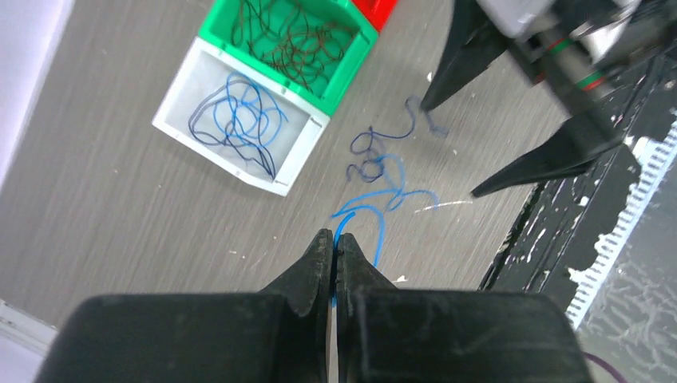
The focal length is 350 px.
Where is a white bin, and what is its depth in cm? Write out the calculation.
Pixel: (207, 67)
Edge pixels: (173, 81), (306, 159)
Size in the image = √((306 − 173)² + (159 − 81)²) = 154 px
Physical size ≈ 18.7 cm
Distance = focal length × physical size ÷ size in the image = 350 × 18.7 ÷ 154 = 42.5 cm
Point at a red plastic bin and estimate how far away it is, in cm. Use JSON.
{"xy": [377, 19], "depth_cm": 42.4}
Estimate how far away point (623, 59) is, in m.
0.190
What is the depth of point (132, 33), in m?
0.494
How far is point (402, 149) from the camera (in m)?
0.475
